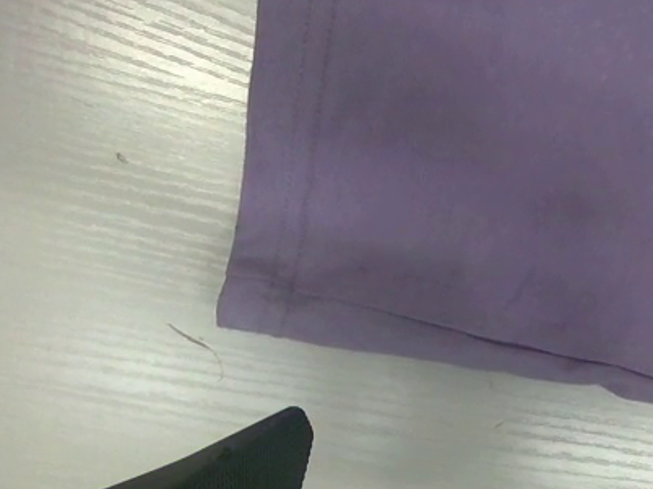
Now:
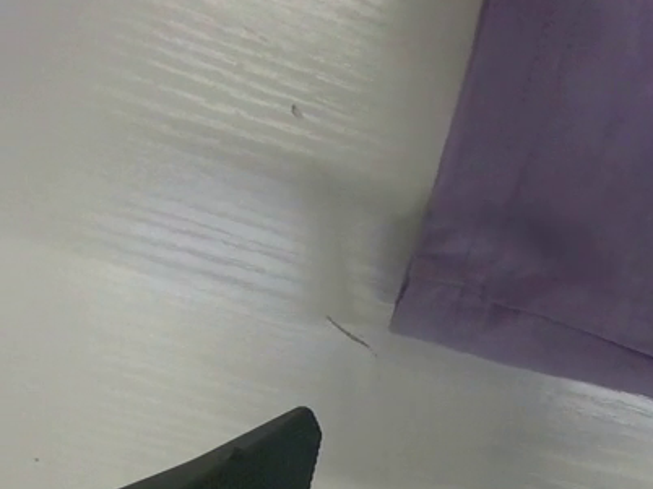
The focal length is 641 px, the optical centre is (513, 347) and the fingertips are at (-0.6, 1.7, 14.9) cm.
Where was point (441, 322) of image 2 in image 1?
[255, 313]
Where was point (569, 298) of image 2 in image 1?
[361, 282]
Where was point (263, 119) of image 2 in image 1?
[93, 165]
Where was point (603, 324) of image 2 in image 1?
[394, 302]
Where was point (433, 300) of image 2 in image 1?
[246, 294]
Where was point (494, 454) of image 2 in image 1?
[336, 433]
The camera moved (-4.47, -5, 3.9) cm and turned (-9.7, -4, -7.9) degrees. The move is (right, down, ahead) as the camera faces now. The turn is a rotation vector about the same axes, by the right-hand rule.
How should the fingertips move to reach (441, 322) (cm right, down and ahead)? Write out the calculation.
In image 1: (255, 313)
Lens distortion: small
With the camera's turn undone = (255, 313) rotated by (9.7, 4, 7.9) degrees = (314, 172)
Parallax in y = 172 - 322 = -150 px
Pixels from centre = 172 - 347 = -175 px
Depth = (focal length · move down - pixels from centre · move ahead) / parallax = (641 · (-5) - (-175) · 3.9) / (-150) = (-3205 - (-682.5)) / (-150) = -2522.5 / (-150) = 16.8 cm
Right of the camera = (x - centre x) · depth / focal length = (441 - 513) · 16.8 / 641 = -1.9 cm
Down from the camera = (y - centre y) · depth / focal length = (322 - 347) · 16.8 / 641 = -0.7 cm
Offset = (right, down, depth) - fingertips = (-1.9, -0.7, 16.8) - (-0.6, 1.7, 14.9) = (-1.3, -2.4, 1.9) cm
Would the fingertips close on that exact spot? no
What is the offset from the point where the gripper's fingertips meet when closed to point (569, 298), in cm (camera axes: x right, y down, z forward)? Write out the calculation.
In image 1: (361, 282)
Lens distortion: small
With the camera's turn undone = (361, 282) rotated by (9.7, 4, 7.9) degrees = (421, 153)
Parallax in x = 421 - 569 = -148 px
Pixels from centre = 421 - 513 = -92 px
Depth = (focal length · move right - pixels from centre · move ahead) / parallax = (641 · (-4.47) - (-92) · 3.9) / (-148) = (-2865.27 - (-358.8)) / (-148) = -2506.47 / (-148) = 16.9 cm
Right of the camera = (x - centre x) · depth / focal length = (569 - 513) · 16.9 / 641 = 1.5 cm
Down from the camera = (y - centre y) · depth / focal length = (298 - 347) · 16.9 / 641 = -1.3 cm
Offset = (right, down, depth) - fingertips = (1.5, -1.3, 16.9) - (-0.6, 1.7, 14.9) = (2.1, -3.0, 2.0) cm
Would the fingertips close on that exact spot? no
